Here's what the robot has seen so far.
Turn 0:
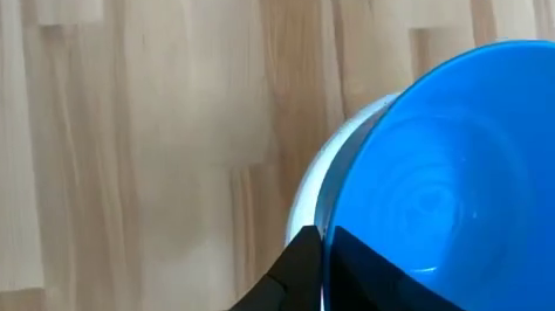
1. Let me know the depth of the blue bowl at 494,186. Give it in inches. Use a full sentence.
The depth of the blue bowl at 494,186 is 5.8 inches.
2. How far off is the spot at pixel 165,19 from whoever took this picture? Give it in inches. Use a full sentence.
The image puts the spot at pixel 165,19 at a depth of 9.0 inches.
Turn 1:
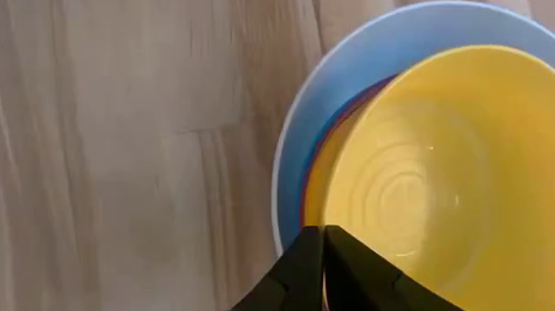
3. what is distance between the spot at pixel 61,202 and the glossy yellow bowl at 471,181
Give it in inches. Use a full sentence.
The estimated distance from the glossy yellow bowl at 471,181 to the spot at pixel 61,202 is 7.4 inches.
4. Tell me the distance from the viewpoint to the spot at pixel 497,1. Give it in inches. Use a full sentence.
From the lens, the spot at pixel 497,1 is about 9.1 inches away.
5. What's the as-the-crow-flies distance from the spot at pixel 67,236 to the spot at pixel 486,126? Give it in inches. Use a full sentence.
The straight-line distance between the spot at pixel 67,236 and the spot at pixel 486,126 is 7.6 inches.
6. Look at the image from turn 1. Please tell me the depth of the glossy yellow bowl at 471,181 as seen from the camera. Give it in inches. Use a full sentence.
In camera coordinates, the glossy yellow bowl at 471,181 has a depth of 6.5 inches.
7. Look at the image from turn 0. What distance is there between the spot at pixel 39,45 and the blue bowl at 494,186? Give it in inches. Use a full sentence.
Taking depth into account, the spot at pixel 39,45 and the blue bowl at 494,186 are 9.6 inches apart.
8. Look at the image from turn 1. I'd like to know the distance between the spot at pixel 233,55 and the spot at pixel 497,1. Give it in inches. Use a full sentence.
The 3D distance between the spot at pixel 233,55 and the spot at pixel 497,1 comes to 6.5 inches.
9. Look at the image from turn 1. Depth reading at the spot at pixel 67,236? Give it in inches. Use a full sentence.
Measured from the camera, the spot at pixel 67,236 is 7.0 inches away.
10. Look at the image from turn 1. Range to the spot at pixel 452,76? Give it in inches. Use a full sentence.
The depth of the spot at pixel 452,76 is 5.6 inches.
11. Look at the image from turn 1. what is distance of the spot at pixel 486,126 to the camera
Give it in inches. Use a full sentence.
Along the camera's viewing axis, the spot at pixel 486,126 is 6.1 inches out.
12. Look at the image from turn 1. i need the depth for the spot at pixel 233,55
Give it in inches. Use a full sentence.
The depth of the spot at pixel 233,55 is 7.9 inches.
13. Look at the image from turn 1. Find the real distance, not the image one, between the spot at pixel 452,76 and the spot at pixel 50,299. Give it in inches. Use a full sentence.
The straight-line distance between the spot at pixel 452,76 and the spot at pixel 50,299 is 7.7 inches.
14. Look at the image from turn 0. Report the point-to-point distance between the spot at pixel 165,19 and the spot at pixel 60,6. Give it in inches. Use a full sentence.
A string stretched from the spot at pixel 165,19 to the spot at pixel 60,6 would measure 2.3 inches.
